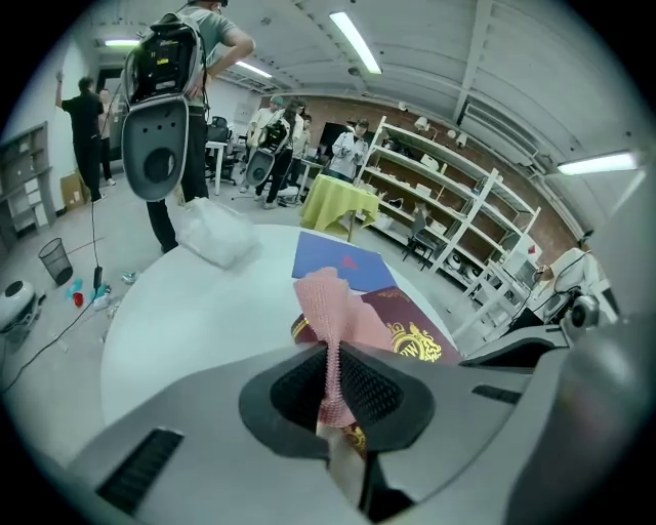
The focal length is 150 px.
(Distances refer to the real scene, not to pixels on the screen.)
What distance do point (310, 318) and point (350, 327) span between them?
0.03 metres

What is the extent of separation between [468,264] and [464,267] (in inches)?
7.28

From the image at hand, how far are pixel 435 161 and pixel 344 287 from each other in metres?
2.87

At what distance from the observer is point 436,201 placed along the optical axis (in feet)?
6.80

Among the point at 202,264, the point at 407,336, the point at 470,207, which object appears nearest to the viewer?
the point at 407,336

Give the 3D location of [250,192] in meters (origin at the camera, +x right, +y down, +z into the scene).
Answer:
(-1.376, -1.256, 2.330)

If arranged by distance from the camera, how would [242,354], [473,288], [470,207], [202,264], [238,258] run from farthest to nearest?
[470,207] > [473,288] > [238,258] > [202,264] > [242,354]

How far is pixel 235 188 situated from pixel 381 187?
8.753ft

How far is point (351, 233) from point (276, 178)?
1.24m

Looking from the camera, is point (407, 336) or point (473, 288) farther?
point (473, 288)

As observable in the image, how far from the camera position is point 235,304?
0.512ft

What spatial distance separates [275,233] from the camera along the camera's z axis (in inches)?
11.74

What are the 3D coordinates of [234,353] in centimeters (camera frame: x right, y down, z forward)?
(-8.9, 8.1, 11.8)

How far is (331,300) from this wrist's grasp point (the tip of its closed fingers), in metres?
0.03

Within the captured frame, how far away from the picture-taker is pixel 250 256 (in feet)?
0.73

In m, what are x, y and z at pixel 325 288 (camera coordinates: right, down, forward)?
(-0.004, 0.017, 0.116)

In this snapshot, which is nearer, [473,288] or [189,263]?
[189,263]

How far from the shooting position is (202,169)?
69.6 centimetres

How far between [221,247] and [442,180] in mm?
3029

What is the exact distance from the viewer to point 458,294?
2077mm

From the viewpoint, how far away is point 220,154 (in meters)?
1.56

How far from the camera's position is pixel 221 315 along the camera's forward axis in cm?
13.9

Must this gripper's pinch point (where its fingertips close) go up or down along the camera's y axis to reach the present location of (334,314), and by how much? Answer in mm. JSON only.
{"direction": "up", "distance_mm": 19}

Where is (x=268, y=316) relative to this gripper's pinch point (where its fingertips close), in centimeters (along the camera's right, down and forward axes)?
(-7.8, 0.3, 5.1)

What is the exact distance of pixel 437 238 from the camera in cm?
256.8

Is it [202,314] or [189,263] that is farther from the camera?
[189,263]

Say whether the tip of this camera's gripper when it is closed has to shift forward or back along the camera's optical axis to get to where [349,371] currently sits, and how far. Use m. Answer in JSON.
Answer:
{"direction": "back", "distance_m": 0.025}
